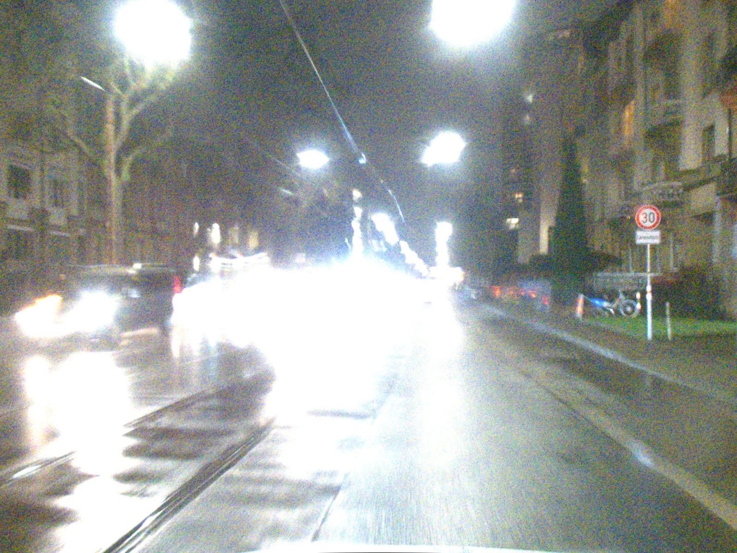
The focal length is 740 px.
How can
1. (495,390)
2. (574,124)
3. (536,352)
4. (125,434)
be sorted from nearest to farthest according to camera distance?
(125,434) < (495,390) < (536,352) < (574,124)

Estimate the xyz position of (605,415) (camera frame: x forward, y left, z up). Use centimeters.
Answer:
(907, -289, -162)

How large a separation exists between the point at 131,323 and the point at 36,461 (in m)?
10.8

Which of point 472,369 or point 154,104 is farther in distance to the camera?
point 154,104

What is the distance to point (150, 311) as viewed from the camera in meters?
18.4

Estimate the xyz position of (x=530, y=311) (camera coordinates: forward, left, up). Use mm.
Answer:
(38604, -8446, -1733)

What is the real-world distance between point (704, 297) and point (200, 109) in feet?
66.9

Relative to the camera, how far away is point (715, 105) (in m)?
28.6

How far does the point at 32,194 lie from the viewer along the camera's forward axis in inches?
1529

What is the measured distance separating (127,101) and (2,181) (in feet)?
45.5

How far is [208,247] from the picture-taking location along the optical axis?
7435 cm

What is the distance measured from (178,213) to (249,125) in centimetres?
2895

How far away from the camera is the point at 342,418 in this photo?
28.1ft

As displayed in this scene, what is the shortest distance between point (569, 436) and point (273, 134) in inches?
1087

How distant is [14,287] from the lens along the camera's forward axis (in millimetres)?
27064

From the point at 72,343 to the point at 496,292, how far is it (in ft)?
150

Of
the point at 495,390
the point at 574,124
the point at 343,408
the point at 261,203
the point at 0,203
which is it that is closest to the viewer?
the point at 343,408

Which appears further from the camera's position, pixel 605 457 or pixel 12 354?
pixel 12 354

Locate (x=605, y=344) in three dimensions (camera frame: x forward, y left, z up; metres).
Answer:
(18.86, -6.02, -1.63)

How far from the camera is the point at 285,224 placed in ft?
158

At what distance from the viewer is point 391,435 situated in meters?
7.72

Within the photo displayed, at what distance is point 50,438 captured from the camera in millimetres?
7338

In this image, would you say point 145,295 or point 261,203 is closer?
point 145,295
